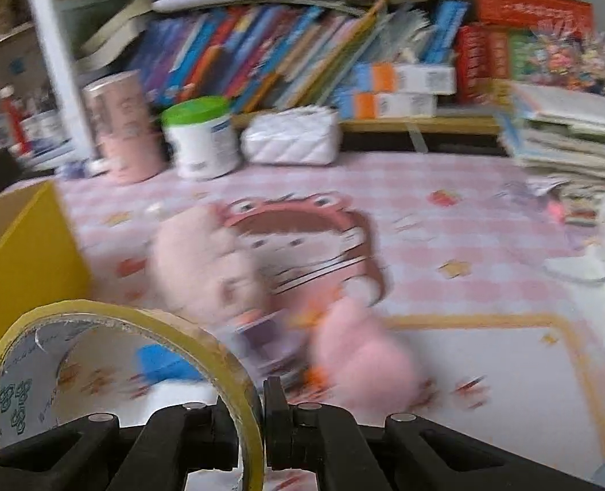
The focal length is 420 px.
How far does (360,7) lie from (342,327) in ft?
1.819

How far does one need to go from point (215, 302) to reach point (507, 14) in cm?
64.6

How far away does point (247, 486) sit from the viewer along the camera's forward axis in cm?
9.0

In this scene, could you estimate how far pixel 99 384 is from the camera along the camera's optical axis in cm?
29.4

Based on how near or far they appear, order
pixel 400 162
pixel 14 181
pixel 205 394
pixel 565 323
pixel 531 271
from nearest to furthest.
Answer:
pixel 205 394 < pixel 565 323 < pixel 531 271 < pixel 400 162 < pixel 14 181

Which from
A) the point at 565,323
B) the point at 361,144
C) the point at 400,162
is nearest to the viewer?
the point at 565,323

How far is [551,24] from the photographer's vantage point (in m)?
0.530

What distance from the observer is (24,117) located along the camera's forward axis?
84.7 cm

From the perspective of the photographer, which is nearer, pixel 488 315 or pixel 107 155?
pixel 488 315

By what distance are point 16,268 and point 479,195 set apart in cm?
48.9

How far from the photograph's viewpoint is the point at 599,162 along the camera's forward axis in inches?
15.05

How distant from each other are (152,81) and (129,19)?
12.6 centimetres

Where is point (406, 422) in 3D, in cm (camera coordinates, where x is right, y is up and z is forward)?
(2.3, -3.7, 8.4)

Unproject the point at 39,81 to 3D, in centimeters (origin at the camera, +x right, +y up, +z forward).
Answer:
(-66.4, 45.1, 90.9)

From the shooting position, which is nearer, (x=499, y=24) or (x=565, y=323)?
(x=565, y=323)

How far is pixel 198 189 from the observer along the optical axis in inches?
22.49

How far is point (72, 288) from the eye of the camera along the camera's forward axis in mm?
364

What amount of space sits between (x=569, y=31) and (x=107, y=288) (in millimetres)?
758

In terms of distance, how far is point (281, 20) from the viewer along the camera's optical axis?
61.9 cm

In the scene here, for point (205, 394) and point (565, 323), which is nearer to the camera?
point (205, 394)

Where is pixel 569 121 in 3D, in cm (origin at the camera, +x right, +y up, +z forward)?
(28.8, 13.6, 38.1)

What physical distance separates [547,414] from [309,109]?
545 millimetres

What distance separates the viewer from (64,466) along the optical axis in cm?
5.7
